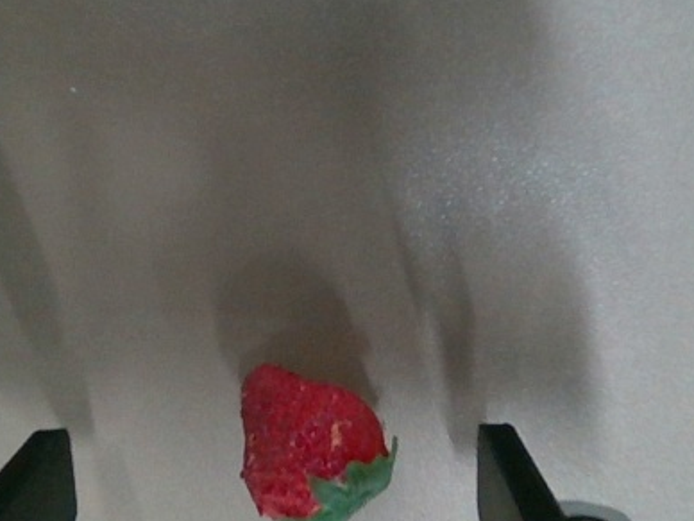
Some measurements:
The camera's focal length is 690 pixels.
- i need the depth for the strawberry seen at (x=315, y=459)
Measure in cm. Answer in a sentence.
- From the lens, the strawberry seen at (x=315, y=459) is about 12.9 cm away.
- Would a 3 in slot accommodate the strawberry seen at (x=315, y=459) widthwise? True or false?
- true
